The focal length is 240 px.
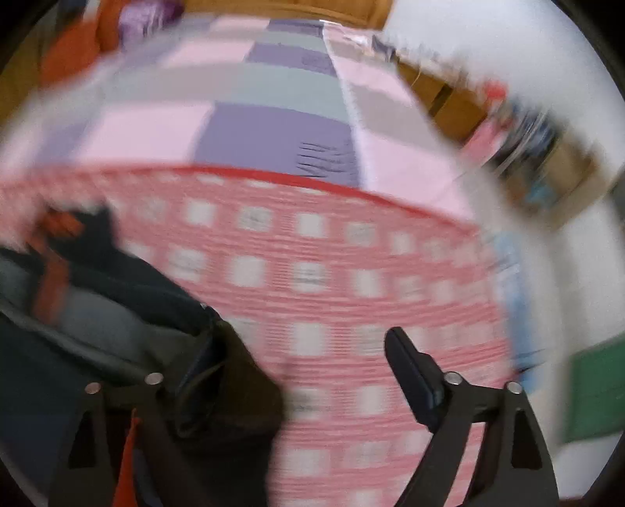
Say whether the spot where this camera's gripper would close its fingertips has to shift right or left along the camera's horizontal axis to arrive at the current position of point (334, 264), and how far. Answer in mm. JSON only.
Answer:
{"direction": "right", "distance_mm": 37}

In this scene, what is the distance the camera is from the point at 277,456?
0.21 m

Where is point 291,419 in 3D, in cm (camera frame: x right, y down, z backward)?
(-1.7, 17.3, -23.0)

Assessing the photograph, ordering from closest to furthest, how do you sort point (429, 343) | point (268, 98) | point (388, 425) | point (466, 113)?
point (388, 425)
point (429, 343)
point (268, 98)
point (466, 113)

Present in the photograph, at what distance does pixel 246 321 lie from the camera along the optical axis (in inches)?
10.42

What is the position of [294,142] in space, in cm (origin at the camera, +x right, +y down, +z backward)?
(-2.2, -23.0, -41.2)

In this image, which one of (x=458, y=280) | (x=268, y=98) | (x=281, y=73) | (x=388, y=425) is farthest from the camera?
(x=281, y=73)

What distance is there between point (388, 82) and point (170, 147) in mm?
871

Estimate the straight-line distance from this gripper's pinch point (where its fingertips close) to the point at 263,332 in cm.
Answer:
15.0

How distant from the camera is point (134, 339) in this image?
7.11 inches

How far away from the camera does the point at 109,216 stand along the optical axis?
0.832 feet

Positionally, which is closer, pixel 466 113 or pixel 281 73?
pixel 281 73

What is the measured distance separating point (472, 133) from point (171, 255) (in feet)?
7.25

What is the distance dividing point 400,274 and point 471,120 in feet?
6.16

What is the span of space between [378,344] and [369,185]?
0.914 feet

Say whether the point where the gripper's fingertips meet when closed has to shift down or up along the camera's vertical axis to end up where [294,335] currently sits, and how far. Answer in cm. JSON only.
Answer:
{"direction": "down", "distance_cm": 4.5}

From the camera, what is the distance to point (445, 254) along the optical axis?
0.41 metres

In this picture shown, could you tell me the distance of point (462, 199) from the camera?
0.52 m

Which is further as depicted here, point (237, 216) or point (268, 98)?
point (268, 98)

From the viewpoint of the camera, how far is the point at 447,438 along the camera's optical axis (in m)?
0.04

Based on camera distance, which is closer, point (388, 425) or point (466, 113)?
point (388, 425)

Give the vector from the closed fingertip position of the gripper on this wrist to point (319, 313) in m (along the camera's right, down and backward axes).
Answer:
(0.015, 0.023, -0.163)

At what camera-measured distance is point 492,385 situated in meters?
0.32

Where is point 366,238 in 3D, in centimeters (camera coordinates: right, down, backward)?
(9.2, -4.1, -36.1)

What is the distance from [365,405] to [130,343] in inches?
10.72

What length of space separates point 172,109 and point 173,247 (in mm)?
360

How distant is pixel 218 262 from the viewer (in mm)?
284
